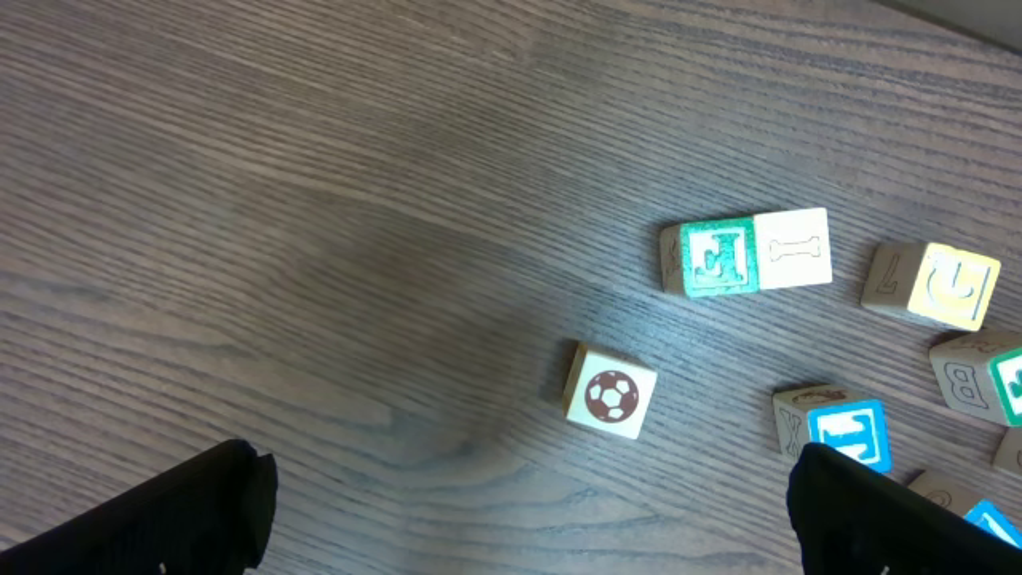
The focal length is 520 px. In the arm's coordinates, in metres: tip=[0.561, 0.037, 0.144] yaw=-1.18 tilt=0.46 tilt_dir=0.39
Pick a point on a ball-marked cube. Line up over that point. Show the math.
Ball-marked cube: pixel (609, 392)
Where the gripper would land: (509, 362)
Offset right in the image ≈ 0.040 m
Offset up in the image ≈ -0.008 m
Image right, in the arm's axes = (cos(yaw), sin(yaw)) = (cos(-1.18), sin(-1.18)) = (0.381, -0.925)
Image up, in the arm's axes = (-sin(yaw), cos(yaw)) = (0.925, 0.381)
Move = offset right × image right + offset up × image up = 0.040 × (0.381, -0.925) + (-0.008) × (0.925, 0.381) = (0.008, -0.040) m
Target = tip + move = (0.561, 0.037) + (0.008, -0.040) = (0.569, -0.003) m
Length of the move = √(0.008² + (-0.040)²) = 0.041 m
Lined up already (within 0.02 m)? 0.041 ≥ 0.02, so no
